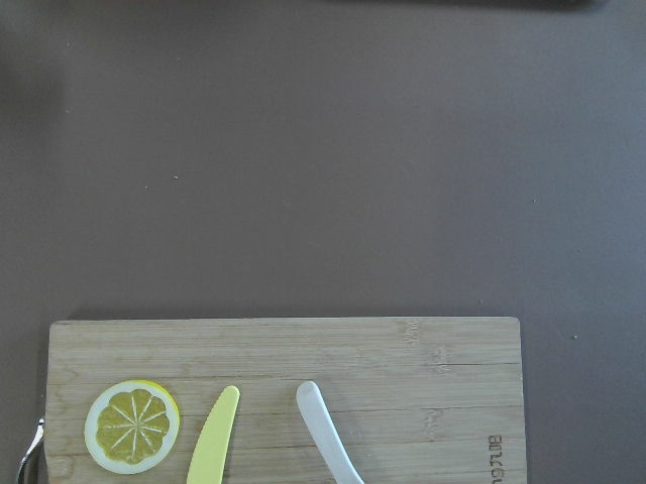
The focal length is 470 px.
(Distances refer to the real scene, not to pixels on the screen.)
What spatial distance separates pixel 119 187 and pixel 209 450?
0.196 m

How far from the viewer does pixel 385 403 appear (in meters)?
0.335

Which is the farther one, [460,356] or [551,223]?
[551,223]

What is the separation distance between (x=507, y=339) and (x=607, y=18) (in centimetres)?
30.7

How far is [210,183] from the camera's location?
35.3 cm

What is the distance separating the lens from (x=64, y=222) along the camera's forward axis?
0.335 metres

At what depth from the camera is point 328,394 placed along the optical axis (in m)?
0.330

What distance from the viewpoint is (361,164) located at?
37.1 cm

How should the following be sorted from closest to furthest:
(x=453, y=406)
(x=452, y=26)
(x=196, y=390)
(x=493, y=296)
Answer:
(x=196, y=390) → (x=453, y=406) → (x=493, y=296) → (x=452, y=26)

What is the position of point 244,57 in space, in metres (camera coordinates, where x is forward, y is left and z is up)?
(0.370, 0.062, 0.147)

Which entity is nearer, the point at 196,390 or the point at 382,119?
the point at 196,390

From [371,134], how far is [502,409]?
0.760 ft

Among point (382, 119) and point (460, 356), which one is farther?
point (382, 119)

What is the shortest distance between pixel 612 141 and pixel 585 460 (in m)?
0.264

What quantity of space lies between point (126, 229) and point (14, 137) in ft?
0.344

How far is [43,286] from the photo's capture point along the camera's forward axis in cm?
32.7

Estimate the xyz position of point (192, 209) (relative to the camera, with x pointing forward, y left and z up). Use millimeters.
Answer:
(349, 97, 26)

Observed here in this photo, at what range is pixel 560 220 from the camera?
0.387 meters

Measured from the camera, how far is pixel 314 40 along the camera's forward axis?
380 mm

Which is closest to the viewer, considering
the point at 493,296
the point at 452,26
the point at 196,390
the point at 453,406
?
the point at 196,390

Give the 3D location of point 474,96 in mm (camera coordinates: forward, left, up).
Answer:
(392, -127, 124)

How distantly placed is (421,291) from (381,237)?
0.052 meters

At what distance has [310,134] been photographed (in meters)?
0.369
